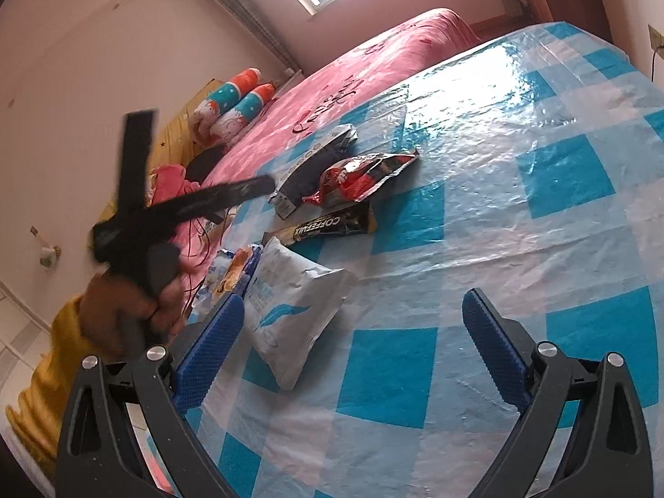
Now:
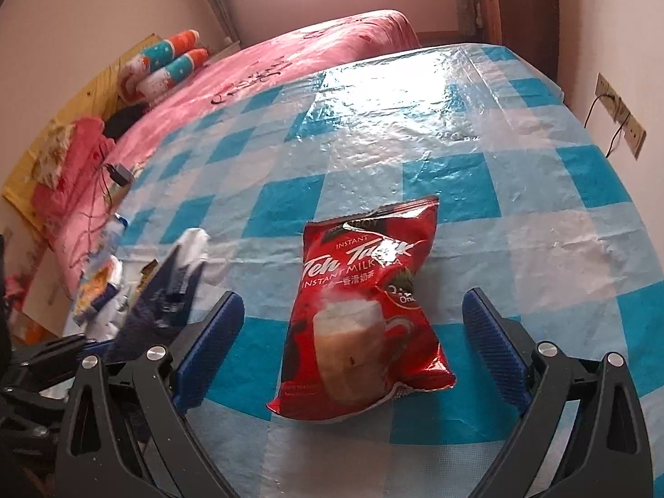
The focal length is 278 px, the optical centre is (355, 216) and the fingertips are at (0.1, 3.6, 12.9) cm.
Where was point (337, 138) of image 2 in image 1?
[445, 143]
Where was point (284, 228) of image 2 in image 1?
[416, 238]
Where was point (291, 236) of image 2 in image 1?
[426, 245]
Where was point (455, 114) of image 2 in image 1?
[548, 100]
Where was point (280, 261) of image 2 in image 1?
[419, 271]
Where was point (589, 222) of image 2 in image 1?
out of view
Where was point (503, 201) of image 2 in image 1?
[613, 177]
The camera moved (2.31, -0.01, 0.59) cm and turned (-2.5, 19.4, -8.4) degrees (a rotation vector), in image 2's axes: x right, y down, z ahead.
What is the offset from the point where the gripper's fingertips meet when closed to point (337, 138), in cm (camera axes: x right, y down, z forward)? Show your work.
Same point in image 1: (445, 143)
Lens distortion: too large to triangulate
Depth: about 23.2 cm
Right of the camera: about -1.6 cm
Down from the camera: about -6.7 cm
Offset = (right, down, depth) - fingertips = (-1.6, -6.7, 23.2) - (0.1, 3.6, 12.9) = (-1.7, -10.3, 10.3) cm
Would the fingertips close on that exact spot? no
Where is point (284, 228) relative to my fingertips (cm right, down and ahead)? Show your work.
Same point in image 1: (416, 238)
Lens distortion: too large to triangulate
Depth: about 18.2 cm
Right of the camera: about -4.8 cm
Down from the camera: about 0.8 cm
Offset = (right, down, depth) - fingertips = (-4.8, 0.8, 18.2) - (0.1, 3.6, 12.9) = (-4.9, -2.8, 5.3) cm
Would the fingertips close on that exact spot? no
